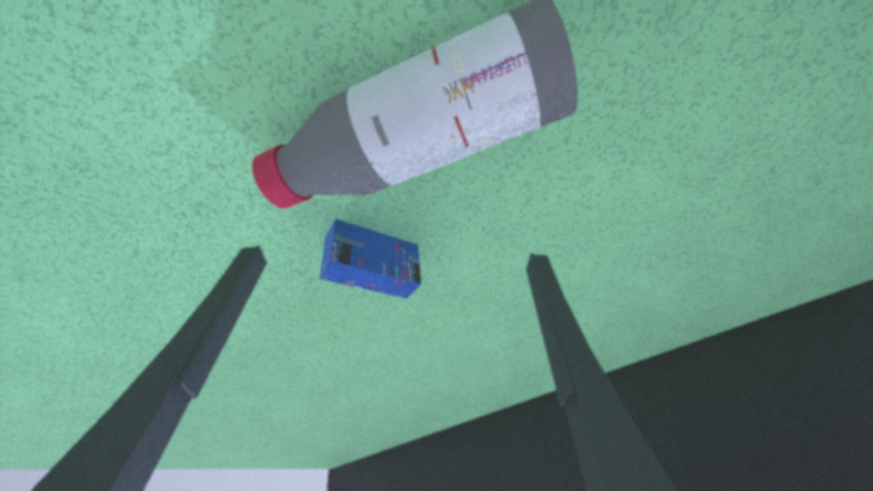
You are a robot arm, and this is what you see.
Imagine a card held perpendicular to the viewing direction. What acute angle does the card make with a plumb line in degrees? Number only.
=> 39
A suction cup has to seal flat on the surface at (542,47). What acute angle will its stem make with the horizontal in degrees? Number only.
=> 46
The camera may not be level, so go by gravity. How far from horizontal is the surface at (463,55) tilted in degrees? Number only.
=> 69
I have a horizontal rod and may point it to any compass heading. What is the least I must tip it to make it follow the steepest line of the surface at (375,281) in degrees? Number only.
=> 1
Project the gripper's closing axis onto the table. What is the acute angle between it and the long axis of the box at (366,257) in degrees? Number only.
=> 31
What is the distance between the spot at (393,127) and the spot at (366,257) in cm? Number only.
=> 11
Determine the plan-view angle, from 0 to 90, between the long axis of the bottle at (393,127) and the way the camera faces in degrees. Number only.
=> 73
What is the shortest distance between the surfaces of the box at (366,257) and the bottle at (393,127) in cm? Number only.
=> 4
